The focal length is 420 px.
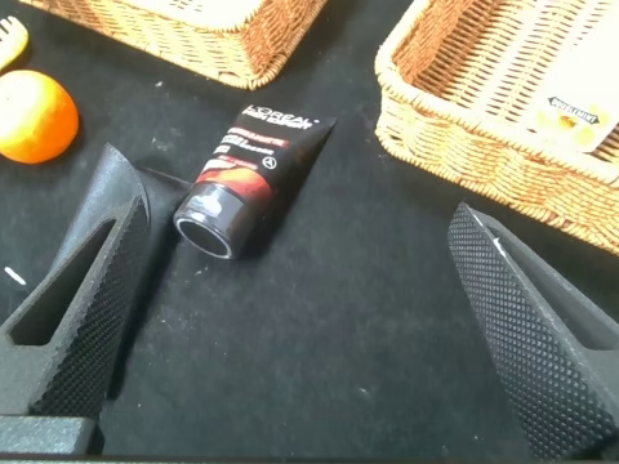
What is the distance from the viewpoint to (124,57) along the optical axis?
0.376m

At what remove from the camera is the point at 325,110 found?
319mm

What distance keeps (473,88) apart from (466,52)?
3.1 cm

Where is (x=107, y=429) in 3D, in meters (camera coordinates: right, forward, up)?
(-0.131, 0.258, -0.129)

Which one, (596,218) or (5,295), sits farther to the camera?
(5,295)

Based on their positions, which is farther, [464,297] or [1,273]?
[1,273]

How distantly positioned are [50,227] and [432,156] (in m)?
0.294

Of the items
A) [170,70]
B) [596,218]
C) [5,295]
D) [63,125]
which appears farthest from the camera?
[170,70]

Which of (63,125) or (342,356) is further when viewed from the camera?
(63,125)

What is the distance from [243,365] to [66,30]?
1.261 ft

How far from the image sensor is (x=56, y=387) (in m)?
0.067

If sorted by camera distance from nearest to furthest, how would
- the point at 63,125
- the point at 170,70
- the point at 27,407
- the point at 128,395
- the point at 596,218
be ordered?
the point at 27,407
the point at 596,218
the point at 128,395
the point at 63,125
the point at 170,70

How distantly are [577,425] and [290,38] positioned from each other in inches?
12.71

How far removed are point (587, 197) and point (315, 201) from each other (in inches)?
6.02

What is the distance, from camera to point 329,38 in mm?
342

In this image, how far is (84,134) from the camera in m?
0.350

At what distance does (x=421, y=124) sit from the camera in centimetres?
25.3

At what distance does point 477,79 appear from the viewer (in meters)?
0.305

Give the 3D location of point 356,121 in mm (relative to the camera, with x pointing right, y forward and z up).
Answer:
(33, 311, 80)

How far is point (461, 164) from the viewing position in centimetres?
26.3

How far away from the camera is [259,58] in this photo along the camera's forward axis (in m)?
0.317

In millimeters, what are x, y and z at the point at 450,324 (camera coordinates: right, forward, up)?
(82, 253, -54)

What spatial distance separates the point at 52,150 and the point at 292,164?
0.207 m
